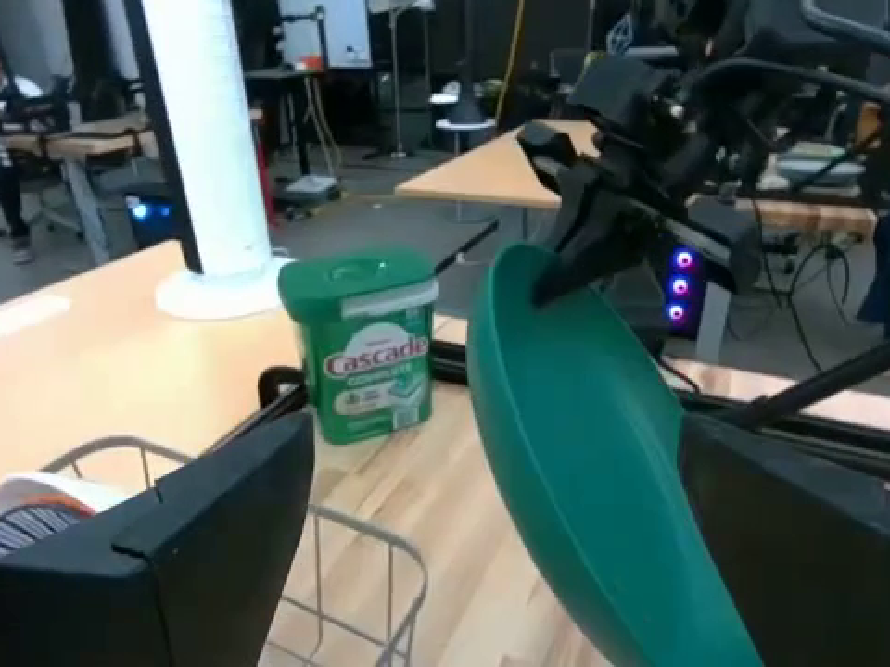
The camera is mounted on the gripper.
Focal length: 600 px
**The green canister less wide than 7 centimetres?**
Nope

**How long is the green canister physically? Reply in plain English.**
21.4 centimetres.

